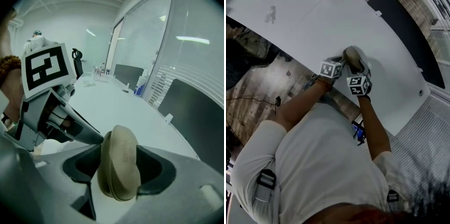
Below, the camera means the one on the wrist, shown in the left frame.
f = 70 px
Work out which of the spot at [176, 88] and the spot at [160, 77] is closer to the camera.
Answer: The spot at [176, 88]
Is the spot at [112, 63] at less than 40 in from the camera?
Answer: No
Judge whether the spot at [80, 107] lies more than 7 in away from the camera.
Answer: Yes
Looking at this photo, what's the depth of the spot at [94, 102]? I need it in inches.
Answer: Approx. 14.3 in
